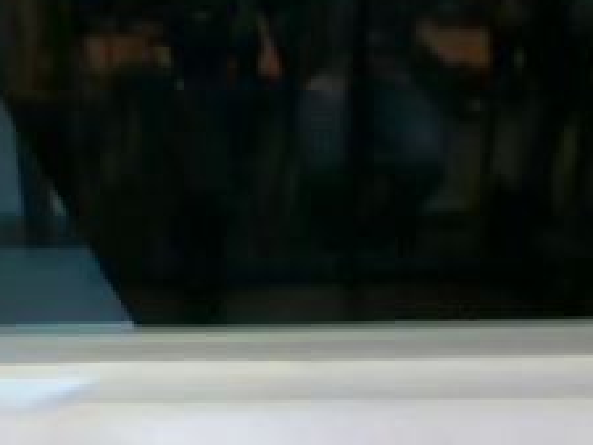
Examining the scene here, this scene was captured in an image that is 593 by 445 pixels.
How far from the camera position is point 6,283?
0.550 meters

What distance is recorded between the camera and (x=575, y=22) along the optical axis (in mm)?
536

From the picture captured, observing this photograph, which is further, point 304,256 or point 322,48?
point 304,256

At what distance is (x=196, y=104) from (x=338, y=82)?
0.087 metres

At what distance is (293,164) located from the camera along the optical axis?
548 millimetres

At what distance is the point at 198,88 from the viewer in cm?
52.0

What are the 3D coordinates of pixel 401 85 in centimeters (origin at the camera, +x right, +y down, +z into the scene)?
(6.1, -8.3, 53.8)

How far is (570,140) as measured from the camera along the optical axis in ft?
1.855

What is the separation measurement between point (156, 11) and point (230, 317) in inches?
8.26

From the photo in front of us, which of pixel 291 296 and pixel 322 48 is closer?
pixel 322 48

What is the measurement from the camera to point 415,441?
1.868 feet

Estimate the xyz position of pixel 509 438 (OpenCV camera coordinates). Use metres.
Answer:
(0.132, 0.138, 0.574)

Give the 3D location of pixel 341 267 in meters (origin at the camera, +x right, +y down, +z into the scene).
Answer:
(0.027, 0.030, 0.581)

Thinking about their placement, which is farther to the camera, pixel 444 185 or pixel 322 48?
pixel 444 185

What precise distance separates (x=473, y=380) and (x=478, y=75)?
0.618 ft

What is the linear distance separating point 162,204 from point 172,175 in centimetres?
2.1

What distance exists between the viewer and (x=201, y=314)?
0.579m

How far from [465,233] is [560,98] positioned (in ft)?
0.329

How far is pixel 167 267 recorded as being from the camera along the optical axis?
562 mm

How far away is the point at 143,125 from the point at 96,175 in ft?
0.147

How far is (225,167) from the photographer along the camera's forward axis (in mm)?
542
